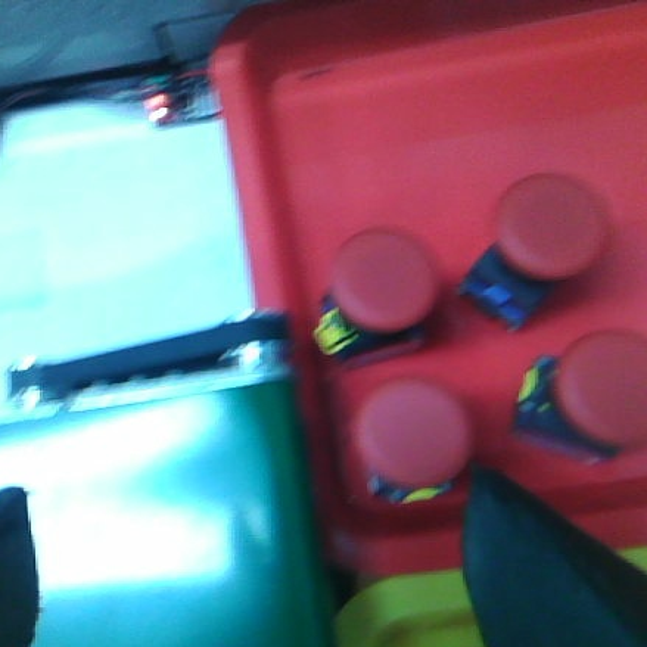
**In the robot's view, is the red button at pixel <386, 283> narrower than 0.072 m? Format: JSON**
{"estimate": true}

**In the picture, does the path from the red tray at pixel <376, 111> to the red button go down or up? Format: JSON**
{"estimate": "down"}

**In the wrist camera image, which vertical direction is the yellow tray at pixel <410, 625> from the red button? Reply with down or up. Format: JSON**
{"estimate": "down"}

